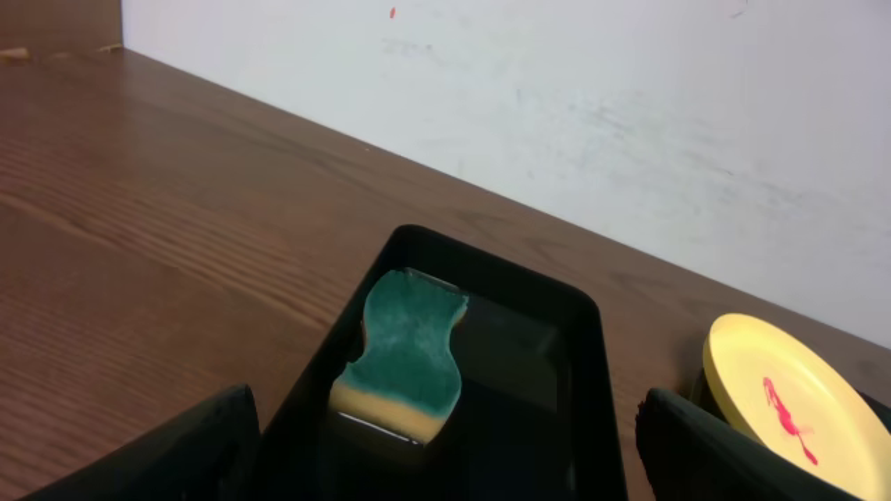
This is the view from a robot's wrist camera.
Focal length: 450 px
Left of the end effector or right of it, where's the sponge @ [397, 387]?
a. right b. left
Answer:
b. left
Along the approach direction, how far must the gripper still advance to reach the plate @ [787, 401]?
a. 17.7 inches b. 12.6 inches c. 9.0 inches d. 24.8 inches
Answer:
c. 9.0 inches
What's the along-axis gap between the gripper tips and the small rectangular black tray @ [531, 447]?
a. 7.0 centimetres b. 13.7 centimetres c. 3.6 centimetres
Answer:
b. 13.7 centimetres
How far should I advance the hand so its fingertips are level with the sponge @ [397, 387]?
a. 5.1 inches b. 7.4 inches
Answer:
a. 5.1 inches
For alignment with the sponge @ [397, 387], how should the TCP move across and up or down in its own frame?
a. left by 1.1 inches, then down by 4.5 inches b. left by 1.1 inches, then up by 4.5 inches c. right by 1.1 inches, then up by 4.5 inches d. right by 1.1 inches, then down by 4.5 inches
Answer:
a. left by 1.1 inches, then down by 4.5 inches
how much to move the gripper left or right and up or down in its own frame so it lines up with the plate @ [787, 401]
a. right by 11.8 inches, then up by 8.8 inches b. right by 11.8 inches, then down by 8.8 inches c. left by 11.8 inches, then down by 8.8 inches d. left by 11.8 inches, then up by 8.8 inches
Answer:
b. right by 11.8 inches, then down by 8.8 inches
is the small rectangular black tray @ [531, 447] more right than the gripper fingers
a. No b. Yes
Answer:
b. Yes
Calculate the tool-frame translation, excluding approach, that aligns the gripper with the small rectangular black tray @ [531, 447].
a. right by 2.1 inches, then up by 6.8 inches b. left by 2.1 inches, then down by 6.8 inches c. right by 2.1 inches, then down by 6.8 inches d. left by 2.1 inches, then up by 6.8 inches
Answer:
c. right by 2.1 inches, then down by 6.8 inches
